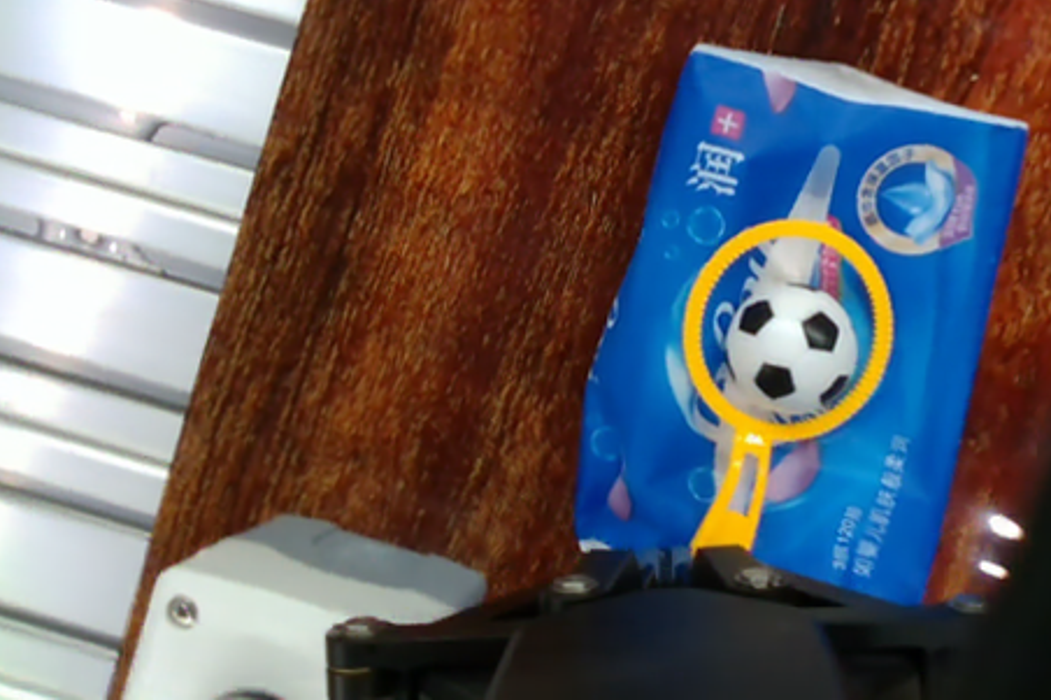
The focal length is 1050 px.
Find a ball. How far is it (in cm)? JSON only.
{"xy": [791, 336], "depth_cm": 27.1}
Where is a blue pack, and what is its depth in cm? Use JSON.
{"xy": [801, 140], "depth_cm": 28.7}
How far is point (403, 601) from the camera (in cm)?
27.8
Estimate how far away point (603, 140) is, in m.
0.330
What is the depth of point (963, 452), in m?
0.326
